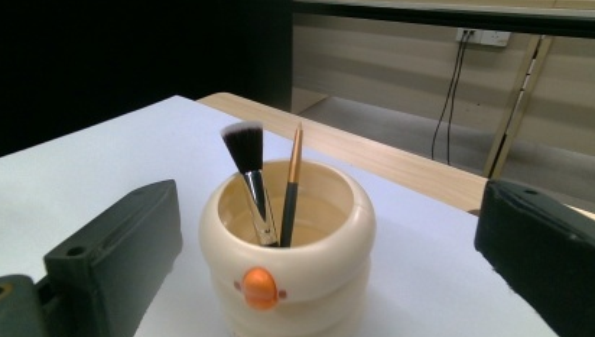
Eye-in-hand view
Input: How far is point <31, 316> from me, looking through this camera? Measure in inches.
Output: 1.9 inches
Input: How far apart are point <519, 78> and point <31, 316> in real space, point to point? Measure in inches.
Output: 56.7 inches
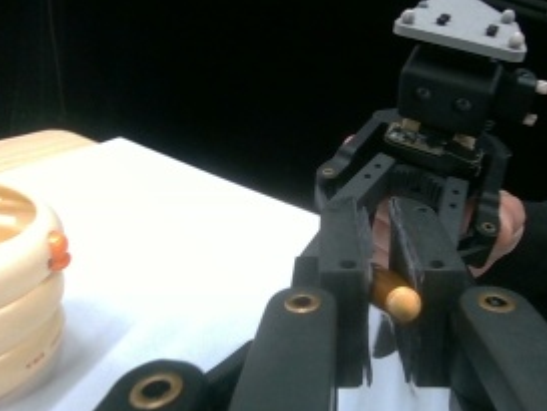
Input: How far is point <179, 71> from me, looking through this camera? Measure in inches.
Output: 46.5 inches
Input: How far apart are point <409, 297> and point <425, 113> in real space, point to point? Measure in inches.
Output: 5.8 inches
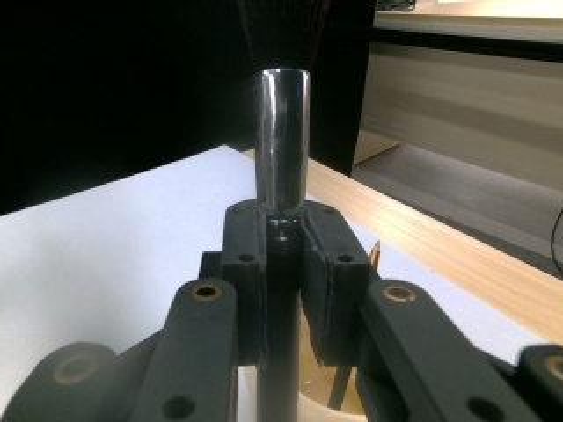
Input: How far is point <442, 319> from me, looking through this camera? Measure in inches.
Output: 2.6 inches
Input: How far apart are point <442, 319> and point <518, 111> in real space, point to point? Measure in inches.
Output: 57.1 inches
